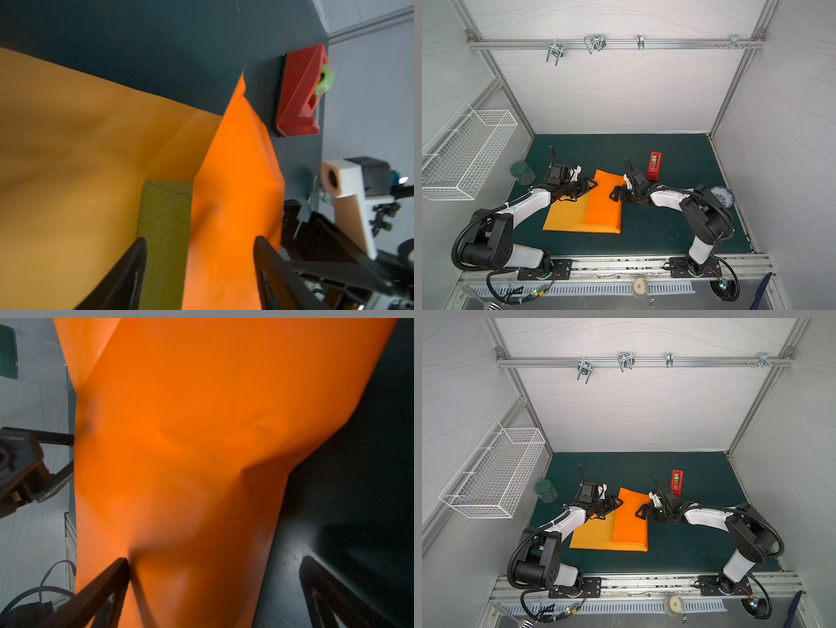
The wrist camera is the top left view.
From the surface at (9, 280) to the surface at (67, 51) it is 13.4 cm.
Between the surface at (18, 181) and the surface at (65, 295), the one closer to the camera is the surface at (18, 181).
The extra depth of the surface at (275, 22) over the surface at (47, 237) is 21.0 cm.
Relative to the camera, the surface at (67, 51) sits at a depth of 10.8 cm.
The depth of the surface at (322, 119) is 64.1 cm.
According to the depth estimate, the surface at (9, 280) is 9.8 cm from the camera.
